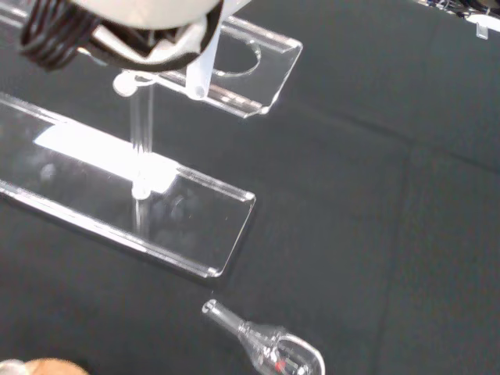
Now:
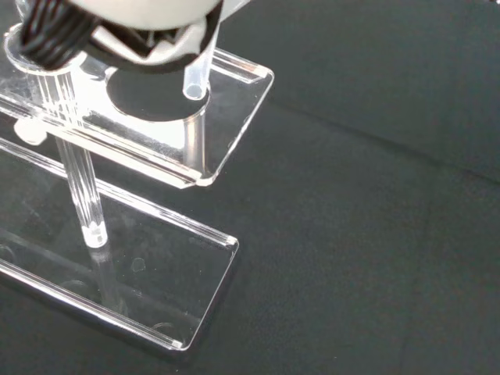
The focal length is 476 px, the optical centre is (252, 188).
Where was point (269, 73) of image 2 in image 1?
[298, 44]
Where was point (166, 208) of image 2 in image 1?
[195, 170]
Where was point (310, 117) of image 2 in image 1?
[309, 104]
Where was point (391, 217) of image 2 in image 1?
[377, 184]
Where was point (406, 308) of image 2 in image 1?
[391, 251]
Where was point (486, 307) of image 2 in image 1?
[454, 252]
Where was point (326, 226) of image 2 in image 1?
[325, 189]
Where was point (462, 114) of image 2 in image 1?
[434, 105]
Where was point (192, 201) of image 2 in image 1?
[215, 167]
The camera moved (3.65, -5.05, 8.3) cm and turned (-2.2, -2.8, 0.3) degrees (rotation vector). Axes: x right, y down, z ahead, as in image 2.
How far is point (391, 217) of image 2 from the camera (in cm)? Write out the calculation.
Same point in image 1: (377, 184)
Lens distortion: small
Corrected for the turn = (377, 184) rotated by (2.2, 2.8, -0.3) degrees = (402, 165)
Shift in y = 165 - 217 = -52 px
Pixels from centre = 165 - 188 = -23 px
Depth = (focal length × move down - pixels from centre × move ahead) / shift = (476 × (-5.05) - (-23) × 8.3) / (-52) = (-2403.8 - (-190.9)) / (-52) = -2212.9 / (-52) = 42.6 cm
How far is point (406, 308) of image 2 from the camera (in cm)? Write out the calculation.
Same point in image 1: (391, 251)
Lens distortion: small
Corrected for the turn = (391, 251) rotated by (2.2, 2.8, -0.3) degrees = (416, 233)
Shift in y = 233 - 308 = -75 px
Pixels from centre = 233 - 188 = 45 px
Depth = (focal length × move down - pixels from centre × move ahead) / shift = (476 × (-5.05) - 45 × 8.3) / (-75) = (-2403.8 - 373.5) / (-75) = -2777.3 / (-75) = 37.0 cm
